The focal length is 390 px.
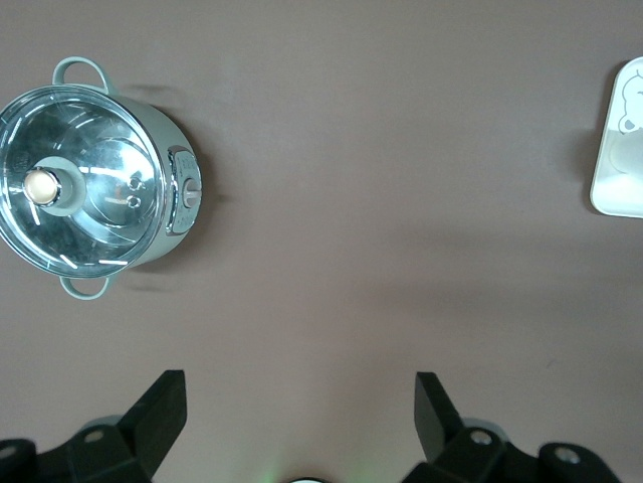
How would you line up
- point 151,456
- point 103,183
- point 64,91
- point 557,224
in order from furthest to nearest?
1. point 557,224
2. point 103,183
3. point 64,91
4. point 151,456

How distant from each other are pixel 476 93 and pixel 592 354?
1.488 feet

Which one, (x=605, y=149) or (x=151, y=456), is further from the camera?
(x=605, y=149)

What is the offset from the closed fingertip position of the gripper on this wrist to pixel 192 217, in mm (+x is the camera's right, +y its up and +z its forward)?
(-181, 103, 398)

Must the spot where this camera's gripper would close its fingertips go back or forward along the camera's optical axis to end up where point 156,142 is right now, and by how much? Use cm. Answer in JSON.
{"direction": "forward", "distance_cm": 32.1}

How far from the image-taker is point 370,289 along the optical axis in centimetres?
62.5

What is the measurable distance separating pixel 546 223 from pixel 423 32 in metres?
0.338

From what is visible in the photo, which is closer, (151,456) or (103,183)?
(151,456)

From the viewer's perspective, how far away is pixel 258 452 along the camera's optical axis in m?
0.685

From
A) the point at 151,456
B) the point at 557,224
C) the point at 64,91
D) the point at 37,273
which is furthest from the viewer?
the point at 37,273

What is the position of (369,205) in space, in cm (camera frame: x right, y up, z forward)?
(6.9, 6.2, 60.2)

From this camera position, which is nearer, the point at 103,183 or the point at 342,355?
the point at 103,183

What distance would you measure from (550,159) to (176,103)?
1.870 ft

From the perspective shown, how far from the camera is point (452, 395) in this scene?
0.647m

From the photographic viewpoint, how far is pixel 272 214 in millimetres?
613

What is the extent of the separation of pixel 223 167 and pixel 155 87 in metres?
0.158

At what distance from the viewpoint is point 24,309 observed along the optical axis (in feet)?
2.179

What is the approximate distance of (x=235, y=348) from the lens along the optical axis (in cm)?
65.5

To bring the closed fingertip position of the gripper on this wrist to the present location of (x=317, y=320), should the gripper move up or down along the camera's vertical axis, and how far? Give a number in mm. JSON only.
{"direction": "down", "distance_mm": 60}

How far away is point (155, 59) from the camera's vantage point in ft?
1.910

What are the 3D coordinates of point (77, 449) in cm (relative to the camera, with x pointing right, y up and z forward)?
(-6.3, -5.2, 9.9)

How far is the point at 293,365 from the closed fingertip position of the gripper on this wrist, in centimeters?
51.1

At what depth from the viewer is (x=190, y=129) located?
597 mm

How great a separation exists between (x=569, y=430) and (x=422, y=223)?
0.430 meters

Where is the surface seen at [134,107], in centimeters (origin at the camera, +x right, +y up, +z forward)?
(-24.4, 17.8, 49.6)

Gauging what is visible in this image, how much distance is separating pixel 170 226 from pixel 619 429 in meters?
0.777

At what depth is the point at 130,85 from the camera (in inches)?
23.25
